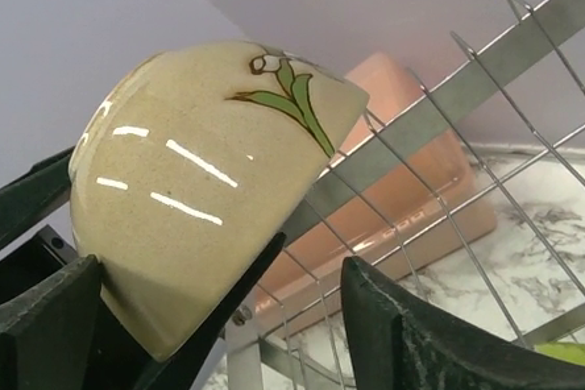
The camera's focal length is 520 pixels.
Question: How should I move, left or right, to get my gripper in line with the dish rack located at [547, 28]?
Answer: right

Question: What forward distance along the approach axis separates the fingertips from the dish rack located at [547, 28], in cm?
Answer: 15.4

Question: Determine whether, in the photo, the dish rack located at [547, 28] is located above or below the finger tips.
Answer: above

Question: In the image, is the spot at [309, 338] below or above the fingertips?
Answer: below

